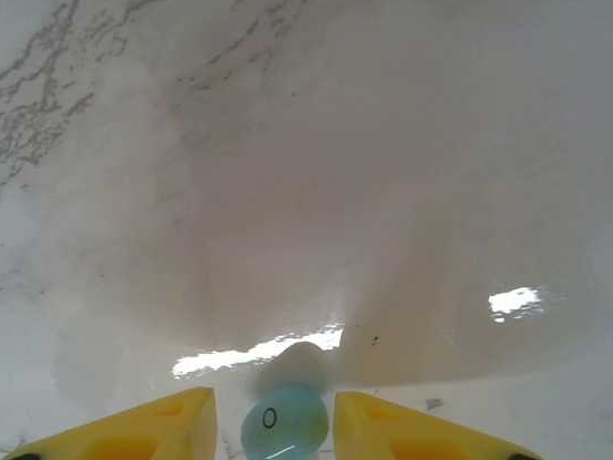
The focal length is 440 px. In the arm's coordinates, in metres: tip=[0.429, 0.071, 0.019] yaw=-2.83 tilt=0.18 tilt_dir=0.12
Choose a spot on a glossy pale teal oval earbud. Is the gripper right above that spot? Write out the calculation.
Glossy pale teal oval earbud: at (285, 430)
Spot straight below the gripper: (279, 394)
Error right in the image ≈ 0.002 m
Error up in the image ≈ -0.006 m
Image right, in the arm's axes = (cos(yaw), sin(yaw)) = (cos(-2.83), sin(-2.83)) = (-0.952, -0.307)
Image up, in the arm's axes = (-sin(yaw), cos(yaw)) = (0.307, -0.952)
Move = error right × image right + error up × image up = 0.002 × (-0.952, -0.307) + (-0.006) × (0.307, -0.952) = (-0.004, 0.005) m
Target = tip + move = (0.429, 0.071) + (-0.004, 0.005) = (0.425, 0.076) m
Length of the move = √((-0.004)² + 0.005²) = 0.006 m
Lined up (within 0.02 m)? 0.006 < 0.02, so yes
